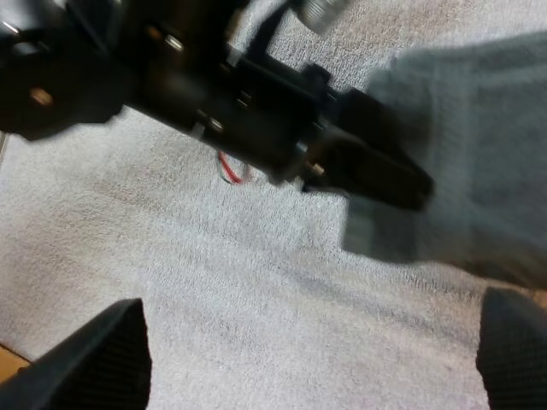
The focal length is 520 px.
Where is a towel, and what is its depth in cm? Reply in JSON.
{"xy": [479, 171], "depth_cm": 36.3}
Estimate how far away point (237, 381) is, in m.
0.420
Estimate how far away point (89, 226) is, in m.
0.522
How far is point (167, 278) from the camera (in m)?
0.468
